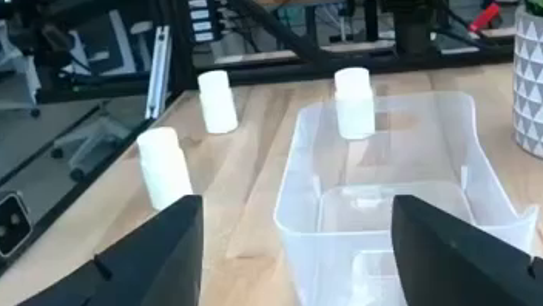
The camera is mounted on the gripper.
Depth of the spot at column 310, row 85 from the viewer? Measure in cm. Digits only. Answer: 73.7
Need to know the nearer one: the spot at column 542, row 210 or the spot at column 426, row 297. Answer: spot at column 426, row 297
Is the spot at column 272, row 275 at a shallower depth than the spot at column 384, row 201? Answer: yes
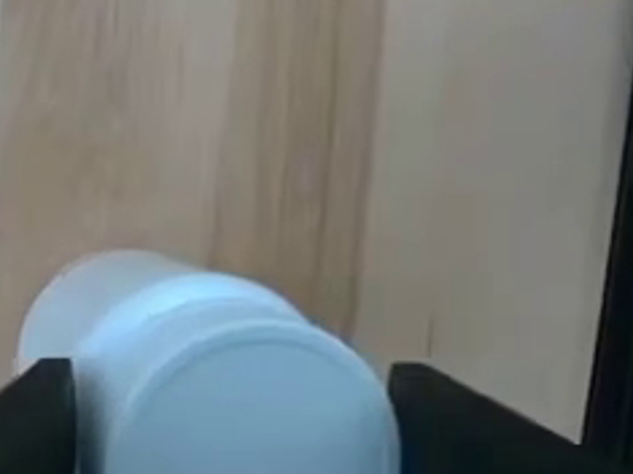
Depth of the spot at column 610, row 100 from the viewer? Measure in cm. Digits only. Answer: 21.0
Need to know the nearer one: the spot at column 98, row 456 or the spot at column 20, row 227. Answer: spot at column 98, row 456
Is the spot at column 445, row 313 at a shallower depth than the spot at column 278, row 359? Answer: no
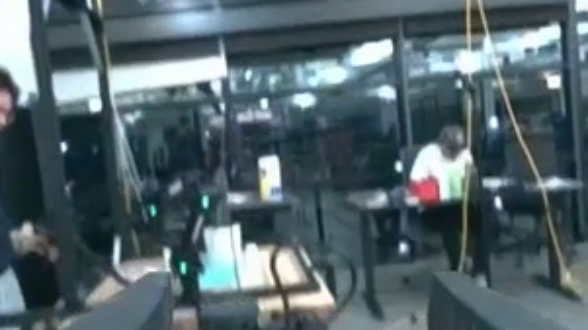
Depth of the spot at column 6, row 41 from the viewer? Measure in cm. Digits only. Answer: 431.7
